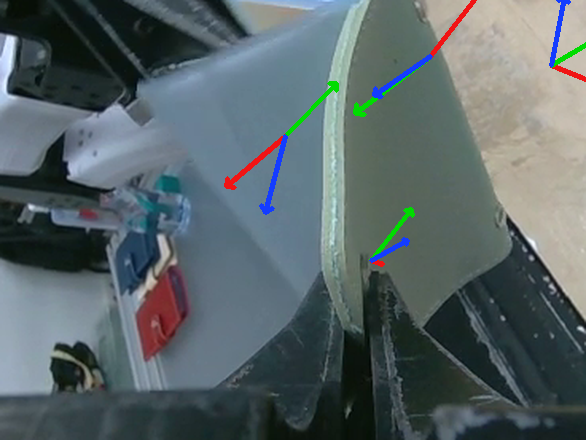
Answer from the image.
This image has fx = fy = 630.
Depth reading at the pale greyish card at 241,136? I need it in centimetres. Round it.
18
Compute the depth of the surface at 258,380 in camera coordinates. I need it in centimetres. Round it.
8
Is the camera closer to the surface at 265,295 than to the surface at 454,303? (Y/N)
N
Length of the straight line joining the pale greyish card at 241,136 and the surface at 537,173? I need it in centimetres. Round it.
29
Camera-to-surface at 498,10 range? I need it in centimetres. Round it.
45
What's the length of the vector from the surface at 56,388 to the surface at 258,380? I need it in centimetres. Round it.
274
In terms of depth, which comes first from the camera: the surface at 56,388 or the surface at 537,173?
surface at 537,173
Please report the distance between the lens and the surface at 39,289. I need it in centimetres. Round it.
290
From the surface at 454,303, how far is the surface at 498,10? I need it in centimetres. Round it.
22
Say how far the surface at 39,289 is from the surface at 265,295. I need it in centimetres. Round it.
250
